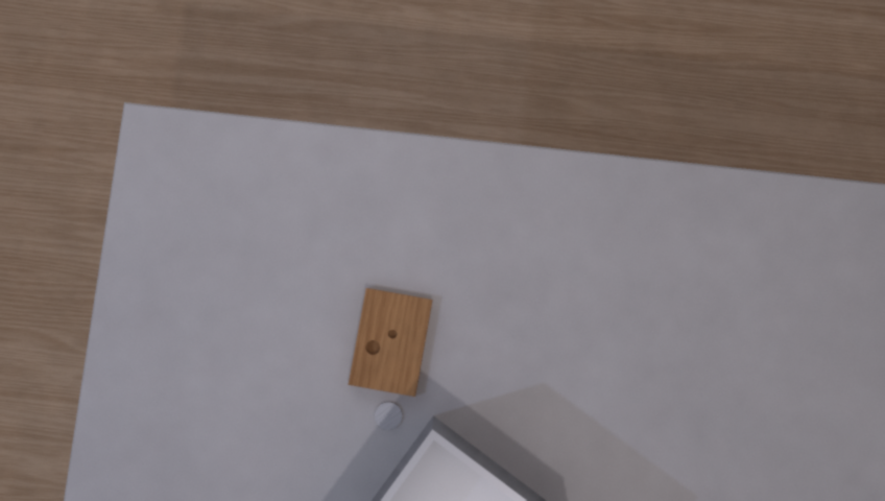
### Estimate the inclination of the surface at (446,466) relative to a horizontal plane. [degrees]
0°

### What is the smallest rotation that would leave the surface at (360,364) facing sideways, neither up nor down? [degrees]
90°

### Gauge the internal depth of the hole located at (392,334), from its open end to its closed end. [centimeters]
0.4 centimeters

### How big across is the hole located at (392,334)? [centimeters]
0.7 centimeters

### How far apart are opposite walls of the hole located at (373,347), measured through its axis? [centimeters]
1.1 centimeters

